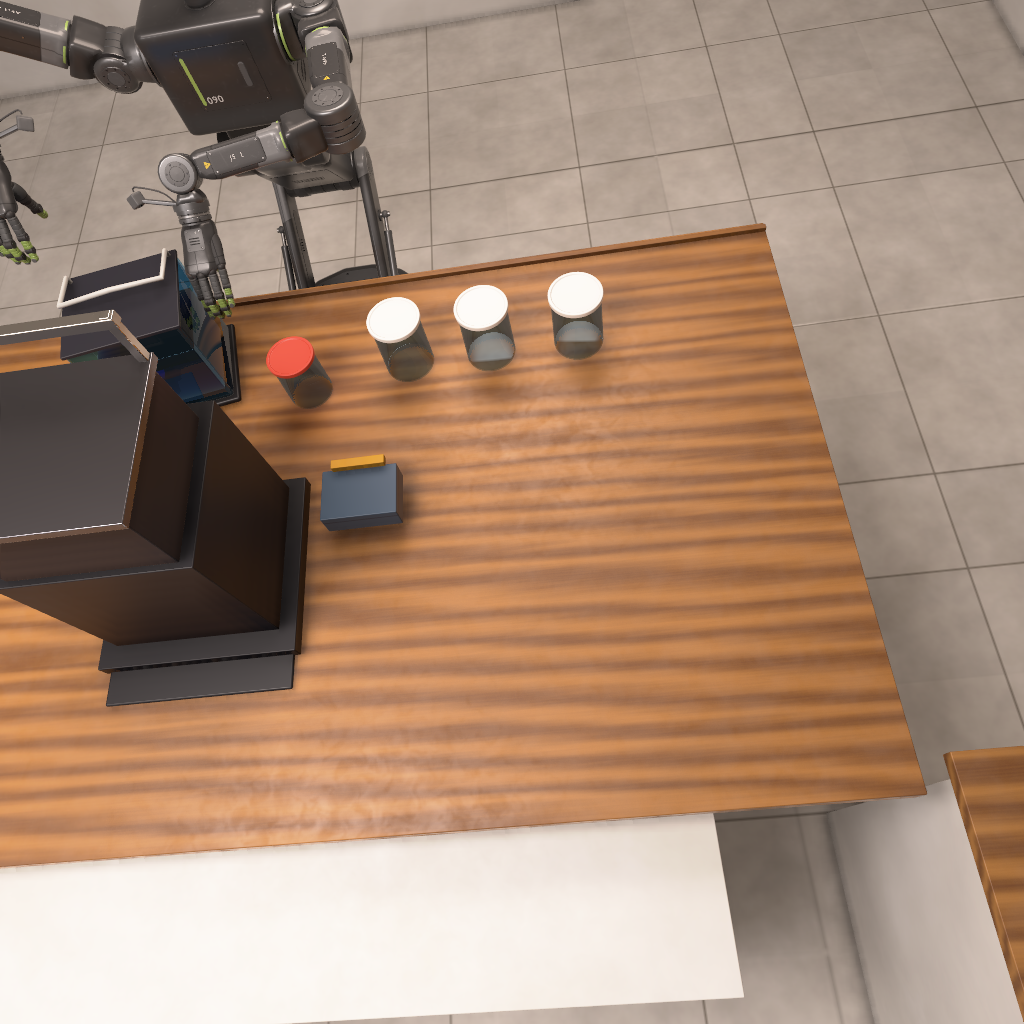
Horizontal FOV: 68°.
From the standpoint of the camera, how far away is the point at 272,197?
311.6cm

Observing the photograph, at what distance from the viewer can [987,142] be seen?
2757mm

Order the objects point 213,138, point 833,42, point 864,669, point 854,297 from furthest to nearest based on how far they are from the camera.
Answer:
point 213,138 > point 833,42 > point 854,297 > point 864,669

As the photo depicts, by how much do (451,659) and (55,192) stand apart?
10.607ft

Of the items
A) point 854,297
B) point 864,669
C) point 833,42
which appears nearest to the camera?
point 864,669

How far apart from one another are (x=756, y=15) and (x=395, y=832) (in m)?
3.547

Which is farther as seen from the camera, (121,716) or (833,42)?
(833,42)

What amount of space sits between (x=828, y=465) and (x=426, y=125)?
2.580 metres

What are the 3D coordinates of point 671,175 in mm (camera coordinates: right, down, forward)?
(611, -1289, 2886)

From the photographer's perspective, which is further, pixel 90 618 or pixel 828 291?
pixel 828 291

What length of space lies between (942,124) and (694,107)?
3.019 feet

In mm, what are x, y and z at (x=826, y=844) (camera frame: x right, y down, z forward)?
(777, 821, 1859)

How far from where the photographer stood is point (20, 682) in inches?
53.78

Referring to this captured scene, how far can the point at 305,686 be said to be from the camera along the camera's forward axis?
1295mm

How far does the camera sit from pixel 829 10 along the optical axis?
125.03 inches

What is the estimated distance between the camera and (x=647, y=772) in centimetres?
116.6

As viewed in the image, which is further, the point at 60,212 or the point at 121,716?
the point at 60,212

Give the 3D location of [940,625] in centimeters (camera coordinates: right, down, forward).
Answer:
(116.6, 30.9, 204.8)

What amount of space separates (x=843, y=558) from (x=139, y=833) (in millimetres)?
1248

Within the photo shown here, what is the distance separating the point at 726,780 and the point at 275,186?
202.1 centimetres

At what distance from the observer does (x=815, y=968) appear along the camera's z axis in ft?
5.755

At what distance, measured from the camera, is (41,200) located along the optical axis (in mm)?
3296

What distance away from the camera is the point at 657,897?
117.1cm
